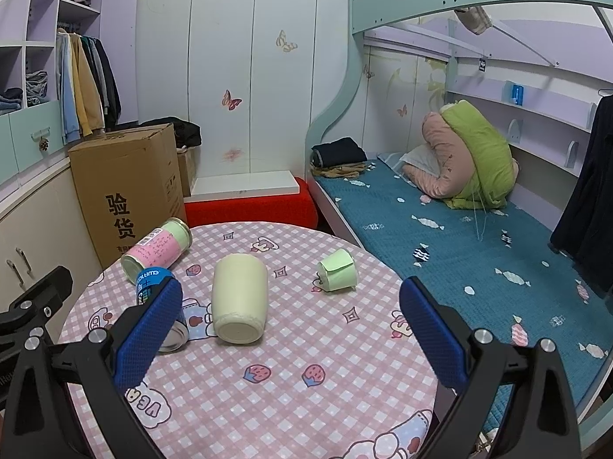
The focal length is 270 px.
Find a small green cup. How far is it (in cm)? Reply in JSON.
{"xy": [337, 270], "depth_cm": 38.0}
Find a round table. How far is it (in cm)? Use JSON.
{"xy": [276, 410], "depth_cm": 22.8}
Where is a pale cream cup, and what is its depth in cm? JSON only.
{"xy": [239, 299], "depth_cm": 30.3}
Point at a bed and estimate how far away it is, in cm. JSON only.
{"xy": [447, 226], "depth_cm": 112.4}
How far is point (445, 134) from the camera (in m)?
1.337
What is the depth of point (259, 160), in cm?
180.2
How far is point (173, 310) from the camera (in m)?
0.101
